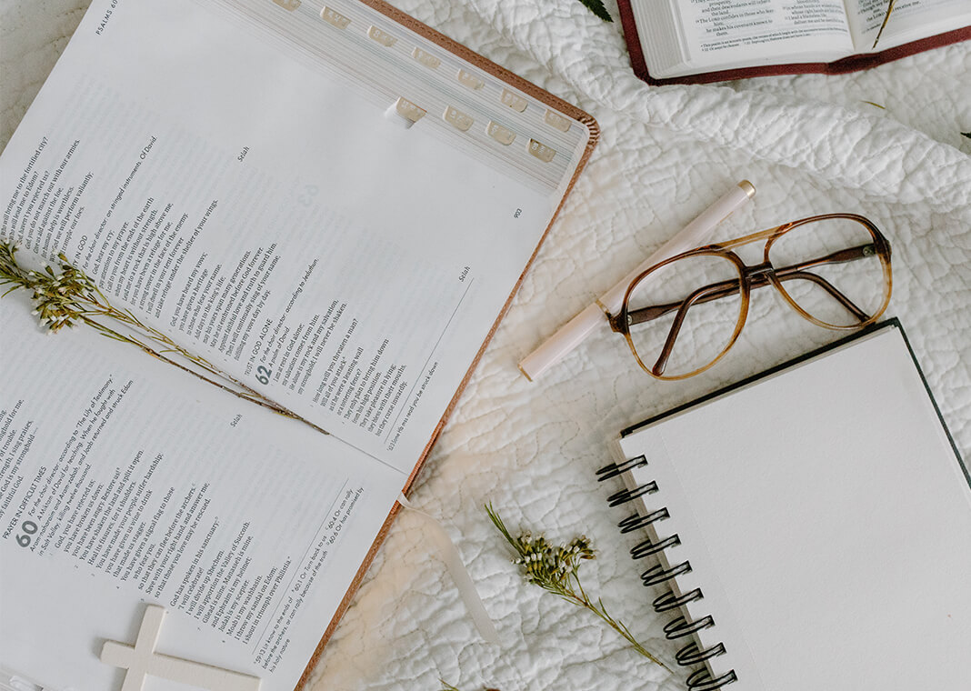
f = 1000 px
Teleop here, how wide is the glasses lens @ <685, 314> so I can set the jaws?
Answer:
It's about 6.6 centimetres across.
Estimate how far from the lens the glasses lens @ <685, 314> is.
Answer:
The depth is 48.0 centimetres.
If I'm looking through this camera, how far away is the dried flower sprig @ <563, 574>?
Answer:
I'd say 47.0 centimetres.
How long is the dried flower sprig @ <563, 574> physically?
Answer:
About 11.7 centimetres.
Let me know the length of the tortoiseshell glasses frame.
Answer:
13.8 centimetres end to end.
The length of the white pen is what?
Answer:
It's about 14.2 centimetres long.
